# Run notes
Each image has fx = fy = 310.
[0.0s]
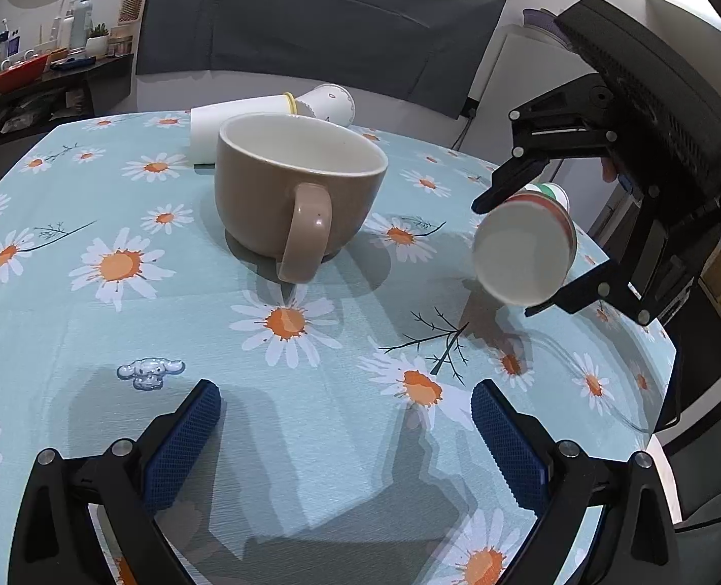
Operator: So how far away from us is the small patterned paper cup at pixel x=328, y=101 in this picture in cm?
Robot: 33.0
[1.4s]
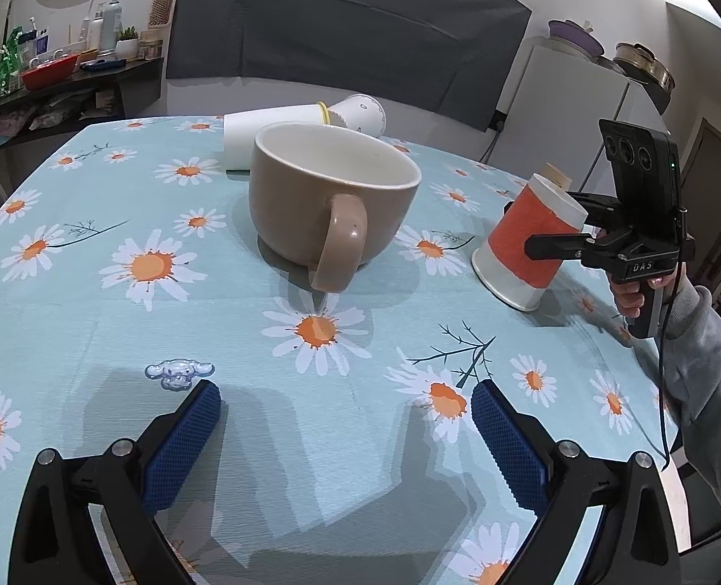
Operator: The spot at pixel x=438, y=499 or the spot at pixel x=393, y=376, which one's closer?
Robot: spot at pixel x=438, y=499
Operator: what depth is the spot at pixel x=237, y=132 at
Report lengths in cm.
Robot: 22.2
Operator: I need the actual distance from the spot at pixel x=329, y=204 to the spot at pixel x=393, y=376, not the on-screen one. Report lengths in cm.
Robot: 8.8
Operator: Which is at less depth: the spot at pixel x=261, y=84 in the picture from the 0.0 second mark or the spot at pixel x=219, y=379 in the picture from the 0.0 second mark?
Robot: spot at pixel x=219, y=379 in the picture from the 0.0 second mark
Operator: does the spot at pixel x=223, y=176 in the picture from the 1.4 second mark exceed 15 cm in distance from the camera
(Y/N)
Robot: Y.
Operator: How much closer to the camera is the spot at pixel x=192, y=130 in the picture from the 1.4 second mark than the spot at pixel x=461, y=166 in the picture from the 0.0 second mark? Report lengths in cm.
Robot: 19.1
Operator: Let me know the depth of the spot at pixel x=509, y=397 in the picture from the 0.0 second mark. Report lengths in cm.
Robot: 16.4
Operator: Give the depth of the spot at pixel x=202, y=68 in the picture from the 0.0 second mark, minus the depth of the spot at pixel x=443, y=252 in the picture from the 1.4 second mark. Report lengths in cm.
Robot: 39.5
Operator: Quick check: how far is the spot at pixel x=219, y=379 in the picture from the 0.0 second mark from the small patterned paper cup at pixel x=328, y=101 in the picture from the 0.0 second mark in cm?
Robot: 34.4
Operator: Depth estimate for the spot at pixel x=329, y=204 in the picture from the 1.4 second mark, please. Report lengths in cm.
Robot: 13.8
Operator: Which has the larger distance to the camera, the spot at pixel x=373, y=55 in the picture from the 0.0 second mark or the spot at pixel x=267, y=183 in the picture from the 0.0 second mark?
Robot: spot at pixel x=373, y=55 in the picture from the 0.0 second mark
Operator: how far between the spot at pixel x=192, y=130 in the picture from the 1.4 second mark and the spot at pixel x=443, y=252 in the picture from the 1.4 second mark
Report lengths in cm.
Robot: 33.5
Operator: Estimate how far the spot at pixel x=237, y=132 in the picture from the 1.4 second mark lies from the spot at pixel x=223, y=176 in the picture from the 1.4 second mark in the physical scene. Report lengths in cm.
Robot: 4.3
